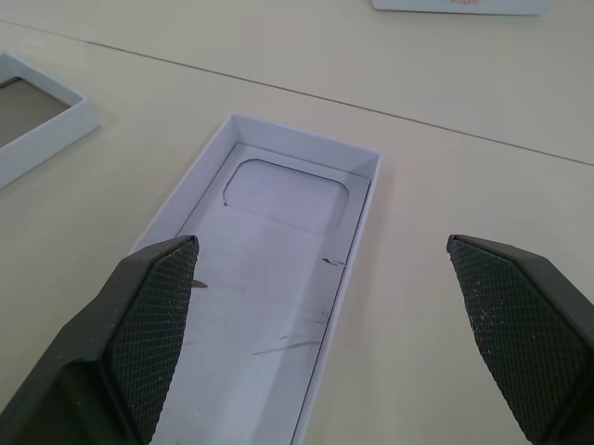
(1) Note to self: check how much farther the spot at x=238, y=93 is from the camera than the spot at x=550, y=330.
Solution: 20.5 centimeters.
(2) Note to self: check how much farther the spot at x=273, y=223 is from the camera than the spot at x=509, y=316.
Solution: 13.1 centimeters.
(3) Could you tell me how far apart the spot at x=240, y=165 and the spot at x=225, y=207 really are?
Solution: 3.4 centimeters.
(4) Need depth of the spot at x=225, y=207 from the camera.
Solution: 20.9 centimeters.
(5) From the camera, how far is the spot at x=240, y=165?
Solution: 22.9 centimeters.
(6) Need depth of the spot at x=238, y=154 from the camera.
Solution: 23.2 centimeters.
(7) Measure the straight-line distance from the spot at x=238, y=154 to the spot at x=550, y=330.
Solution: 19.7 centimeters.
